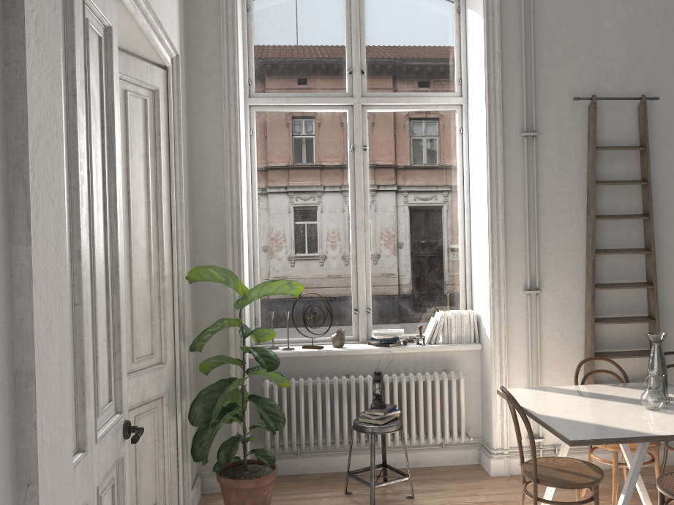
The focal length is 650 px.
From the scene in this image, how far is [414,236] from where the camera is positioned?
17.2 ft

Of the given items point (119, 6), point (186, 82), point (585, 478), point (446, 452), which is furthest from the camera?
point (446, 452)

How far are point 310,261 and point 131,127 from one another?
6.53 feet

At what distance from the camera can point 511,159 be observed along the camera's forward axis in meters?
4.76

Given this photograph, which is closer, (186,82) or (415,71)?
(186,82)

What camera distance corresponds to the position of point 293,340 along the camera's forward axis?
5.15 meters

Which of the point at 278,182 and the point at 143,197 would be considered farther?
the point at 278,182

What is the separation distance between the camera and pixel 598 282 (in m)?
4.83

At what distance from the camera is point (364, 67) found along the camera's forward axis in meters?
5.16

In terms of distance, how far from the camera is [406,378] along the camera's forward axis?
16.0 feet

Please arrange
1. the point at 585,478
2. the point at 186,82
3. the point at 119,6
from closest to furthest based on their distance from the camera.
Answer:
the point at 119,6, the point at 585,478, the point at 186,82

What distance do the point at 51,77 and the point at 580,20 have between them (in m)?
4.08

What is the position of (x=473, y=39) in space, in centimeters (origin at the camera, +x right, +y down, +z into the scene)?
(106, -165, 499)

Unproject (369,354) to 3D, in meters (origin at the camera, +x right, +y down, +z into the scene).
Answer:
(0.25, 0.78, 4.98)

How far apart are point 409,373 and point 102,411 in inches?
112

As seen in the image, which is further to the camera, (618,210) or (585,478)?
(618,210)

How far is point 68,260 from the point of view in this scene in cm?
216

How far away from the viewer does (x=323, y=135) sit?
5.17 metres

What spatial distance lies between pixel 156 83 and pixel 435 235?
2500 mm

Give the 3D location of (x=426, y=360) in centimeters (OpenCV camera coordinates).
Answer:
(69, 84, 501)

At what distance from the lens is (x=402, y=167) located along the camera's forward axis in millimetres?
5214

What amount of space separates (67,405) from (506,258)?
11.4 ft

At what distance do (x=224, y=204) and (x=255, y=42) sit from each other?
142cm
